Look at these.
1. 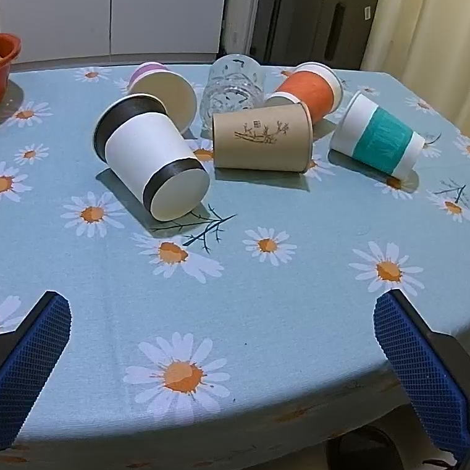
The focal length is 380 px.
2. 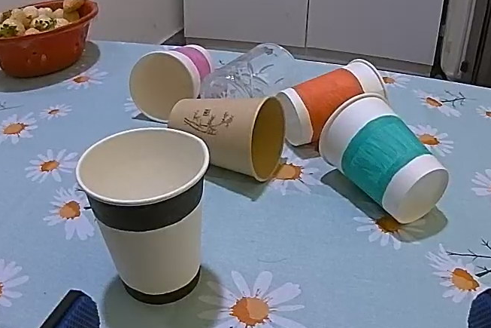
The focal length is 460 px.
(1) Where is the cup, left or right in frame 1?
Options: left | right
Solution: left
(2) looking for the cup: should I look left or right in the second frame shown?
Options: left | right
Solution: left
